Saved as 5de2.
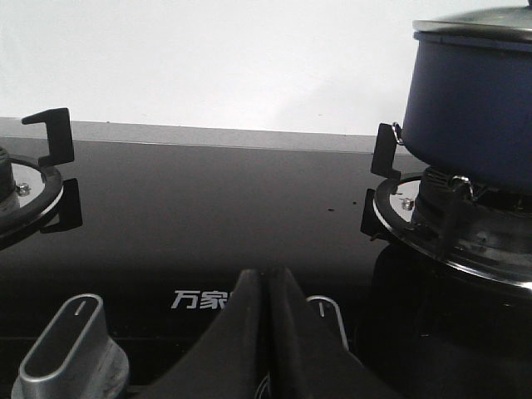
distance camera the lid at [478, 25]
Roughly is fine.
0.23 m
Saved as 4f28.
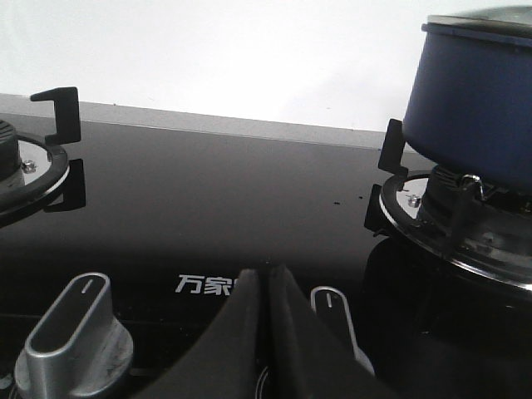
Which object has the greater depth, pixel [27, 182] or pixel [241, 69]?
Pixel [241, 69]
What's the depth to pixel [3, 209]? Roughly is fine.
0.28 m
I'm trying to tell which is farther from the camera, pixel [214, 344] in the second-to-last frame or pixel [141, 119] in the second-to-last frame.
Pixel [141, 119] in the second-to-last frame
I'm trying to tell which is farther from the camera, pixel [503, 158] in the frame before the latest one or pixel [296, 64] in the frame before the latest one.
Pixel [296, 64] in the frame before the latest one
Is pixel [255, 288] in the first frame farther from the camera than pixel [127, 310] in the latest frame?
No
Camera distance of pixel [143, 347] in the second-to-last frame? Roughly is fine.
0.20 m
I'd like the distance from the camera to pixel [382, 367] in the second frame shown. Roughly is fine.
0.19 m
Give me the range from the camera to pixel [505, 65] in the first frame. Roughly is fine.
0.23 m
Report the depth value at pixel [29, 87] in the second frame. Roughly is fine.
0.54 m
